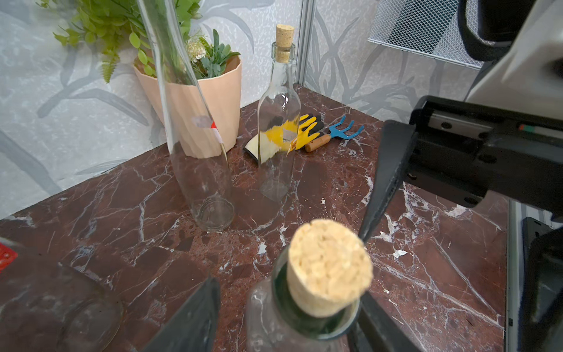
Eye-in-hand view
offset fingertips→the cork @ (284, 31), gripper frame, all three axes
0.5 centimetres right, 12.4 centimetres up and 21.4 centimetres forward
